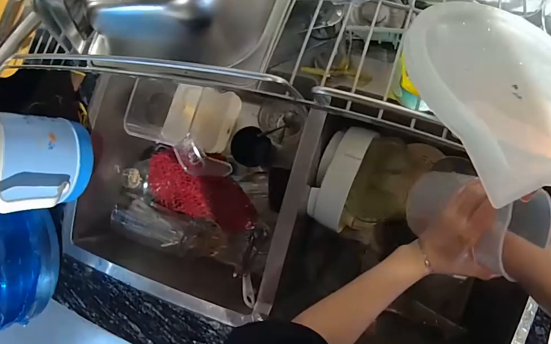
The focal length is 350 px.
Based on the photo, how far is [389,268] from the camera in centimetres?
39.6

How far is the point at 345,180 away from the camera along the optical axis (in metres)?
0.532

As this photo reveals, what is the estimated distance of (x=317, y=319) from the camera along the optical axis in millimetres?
367

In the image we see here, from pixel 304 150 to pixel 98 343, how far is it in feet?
6.105

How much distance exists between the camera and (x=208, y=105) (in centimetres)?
68.4

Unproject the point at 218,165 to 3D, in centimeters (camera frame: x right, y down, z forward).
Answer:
(-10.2, -1.3, 61.0)

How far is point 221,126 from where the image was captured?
2.143 feet

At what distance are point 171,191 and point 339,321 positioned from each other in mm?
427

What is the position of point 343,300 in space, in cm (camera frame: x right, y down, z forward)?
(7.7, 14.9, 37.5)

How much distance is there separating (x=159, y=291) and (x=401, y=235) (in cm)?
48.5

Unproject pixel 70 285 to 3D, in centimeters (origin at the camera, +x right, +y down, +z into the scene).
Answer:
(-40.9, 19.6, 56.1)

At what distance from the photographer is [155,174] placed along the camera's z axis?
0.644 meters

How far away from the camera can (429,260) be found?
15.18 inches

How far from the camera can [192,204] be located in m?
0.639

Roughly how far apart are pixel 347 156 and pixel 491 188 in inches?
16.70

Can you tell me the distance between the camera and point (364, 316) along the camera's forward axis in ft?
1.213
